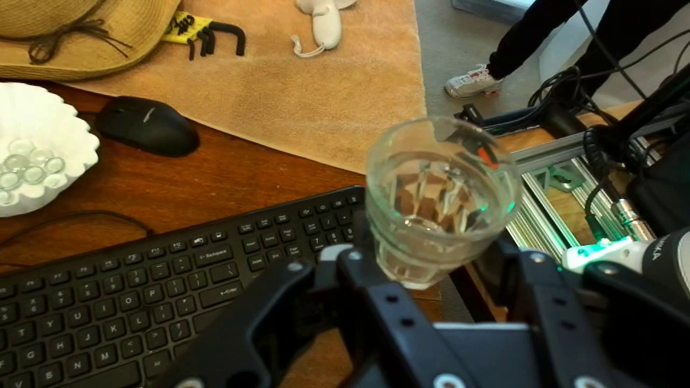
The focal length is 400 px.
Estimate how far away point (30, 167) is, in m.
0.392
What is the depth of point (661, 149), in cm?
61.7
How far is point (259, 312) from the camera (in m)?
0.097
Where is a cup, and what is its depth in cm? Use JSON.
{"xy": [444, 187], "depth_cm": 16.0}
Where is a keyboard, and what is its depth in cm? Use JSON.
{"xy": [106, 310], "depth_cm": 33.2}
